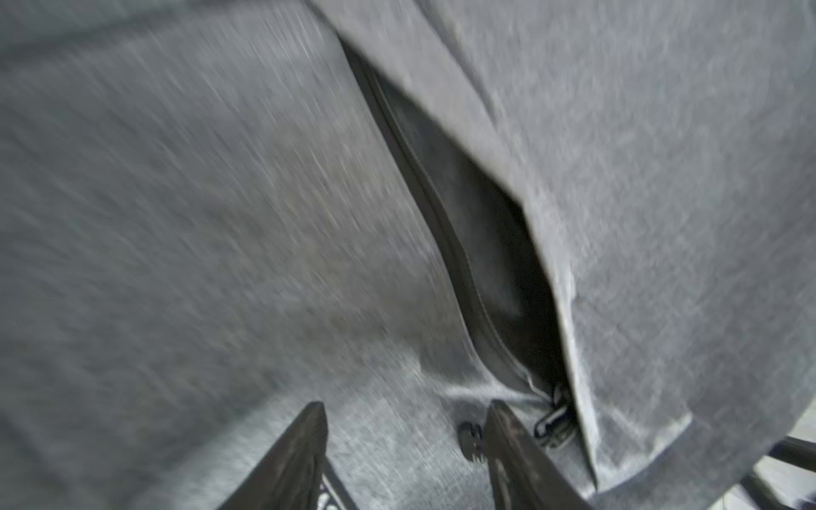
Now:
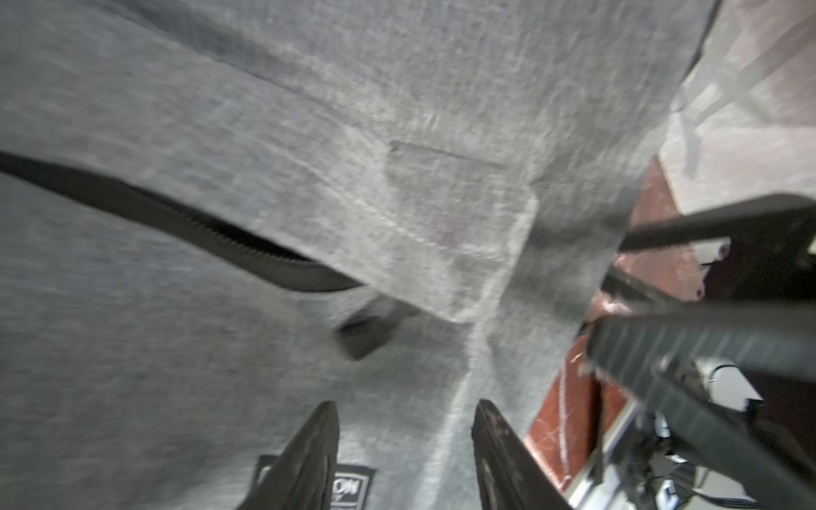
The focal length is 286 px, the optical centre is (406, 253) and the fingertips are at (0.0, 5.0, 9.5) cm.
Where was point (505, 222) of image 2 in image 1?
[657, 417]
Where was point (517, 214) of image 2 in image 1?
[671, 419]
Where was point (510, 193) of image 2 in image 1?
[668, 397]
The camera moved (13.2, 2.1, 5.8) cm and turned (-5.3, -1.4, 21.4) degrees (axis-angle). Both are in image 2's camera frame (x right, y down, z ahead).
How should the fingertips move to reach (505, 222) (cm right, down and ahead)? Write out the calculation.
In image 1: (657, 417)
Lens distortion: small
Without the rotation = (657, 417) rotated by (5.3, 1.4, -21.4) degrees = (699, 286)
Parallax in x = 699 - 505 = 194 px
Pixels from centre = 699 - 406 = 293 px
Depth = (focal length · move right - pixels from centre · move ahead) / parallax = (286 · 13.2 - 293 · 5.8) / 194 = (3775.2 - 1699.4) / 194 = 2075.8 / 194 = 10.7 cm
Right of the camera = (x - centre x) · depth / focal length = (505 - 406) · 10.7 / 286 = 3.7 cm
Down from the camera = (y - centre y) · depth / focal length = (222 - 253) · 10.7 / 286 = -1.2 cm
Offset = (right, down, depth) - fingertips = (3.7, -1.2, 10.7) - (0.0, 5.0, 9.5) = (3.7, -6.2, 1.2) cm
If I closed now, would that point be between the fingertips? no
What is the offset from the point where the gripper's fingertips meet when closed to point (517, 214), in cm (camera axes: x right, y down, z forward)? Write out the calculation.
In image 1: (671, 419)
Lens distortion: small
Without the rotation = (671, 419) rotated by (5.3, 1.4, -21.4) degrees = (713, 283)
Parallax in x = 713 - 517 = 196 px
Pixels from centre = 713 - 406 = 307 px
Depth = (focal length · move right - pixels from centre · move ahead) / parallax = (286 · 13.2 - 307 · 5.8) / 196 = (3775.2 - 1780.6) / 196 = 1994.6 / 196 = 10.2 cm
Right of the camera = (x - centre x) · depth / focal length = (517 - 406) · 10.2 / 286 = 4.0 cm
Down from the camera = (y - centre y) · depth / focal length = (214 - 253) · 10.2 / 286 = -1.4 cm
Offset = (right, down, depth) - fingertips = (4.0, -1.4, 10.2) - (0.0, 5.0, 9.5) = (4.0, -6.4, 0.7) cm
If I closed now, would that point be between the fingertips? no
